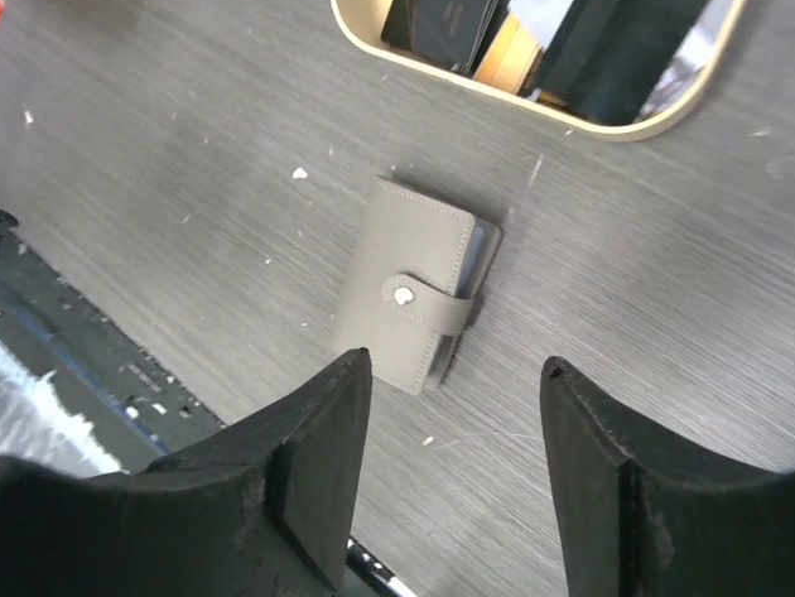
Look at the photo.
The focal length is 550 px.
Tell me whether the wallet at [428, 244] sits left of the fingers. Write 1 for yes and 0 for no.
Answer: 1
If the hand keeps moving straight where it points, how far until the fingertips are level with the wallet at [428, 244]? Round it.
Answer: 12 centimeters
